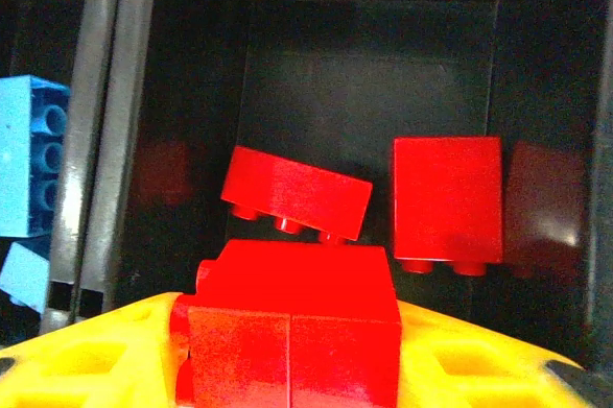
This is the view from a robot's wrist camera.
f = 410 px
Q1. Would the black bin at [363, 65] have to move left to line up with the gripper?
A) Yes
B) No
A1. A

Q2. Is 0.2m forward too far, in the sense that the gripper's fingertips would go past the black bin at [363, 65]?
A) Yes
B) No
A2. A

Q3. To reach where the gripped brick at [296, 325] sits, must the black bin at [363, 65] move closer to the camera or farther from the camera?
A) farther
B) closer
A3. B

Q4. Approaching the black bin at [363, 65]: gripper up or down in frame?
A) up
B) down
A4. A

